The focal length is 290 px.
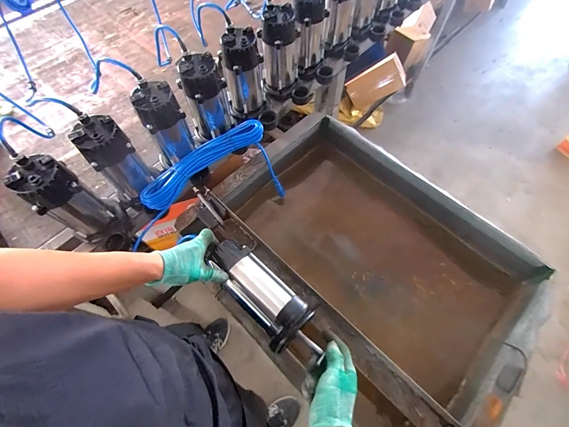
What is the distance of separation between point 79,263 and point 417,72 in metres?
2.006

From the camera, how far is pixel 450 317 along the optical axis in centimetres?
74.8

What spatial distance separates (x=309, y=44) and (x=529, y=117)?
1.761 m

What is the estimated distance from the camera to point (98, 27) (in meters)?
1.080

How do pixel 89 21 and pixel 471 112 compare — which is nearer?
pixel 89 21

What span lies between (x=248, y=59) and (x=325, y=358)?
664 millimetres

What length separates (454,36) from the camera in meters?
1.938

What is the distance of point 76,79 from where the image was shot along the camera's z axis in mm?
966

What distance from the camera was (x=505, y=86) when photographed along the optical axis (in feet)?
6.200

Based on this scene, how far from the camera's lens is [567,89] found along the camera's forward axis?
1878mm

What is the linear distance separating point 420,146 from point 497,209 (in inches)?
20.72

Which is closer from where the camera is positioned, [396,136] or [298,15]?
[298,15]

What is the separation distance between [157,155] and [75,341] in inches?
24.06

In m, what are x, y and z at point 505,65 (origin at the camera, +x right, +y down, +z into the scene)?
(1.461, -0.980, 1.924)

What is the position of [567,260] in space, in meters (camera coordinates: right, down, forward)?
(1.379, 0.229, 1.417)

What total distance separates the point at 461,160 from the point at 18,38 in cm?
209.0

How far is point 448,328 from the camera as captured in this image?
2.402ft

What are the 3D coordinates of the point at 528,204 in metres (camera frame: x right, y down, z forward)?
(1.308, -0.047, 1.557)

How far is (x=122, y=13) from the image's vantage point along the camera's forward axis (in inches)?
43.20

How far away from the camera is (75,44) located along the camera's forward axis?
3.330ft

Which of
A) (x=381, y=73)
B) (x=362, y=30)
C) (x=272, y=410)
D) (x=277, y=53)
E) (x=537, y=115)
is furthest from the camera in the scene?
(x=537, y=115)

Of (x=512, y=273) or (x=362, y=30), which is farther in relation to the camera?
(x=362, y=30)

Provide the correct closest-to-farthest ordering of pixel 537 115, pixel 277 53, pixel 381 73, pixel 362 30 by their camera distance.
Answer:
pixel 277 53
pixel 362 30
pixel 381 73
pixel 537 115
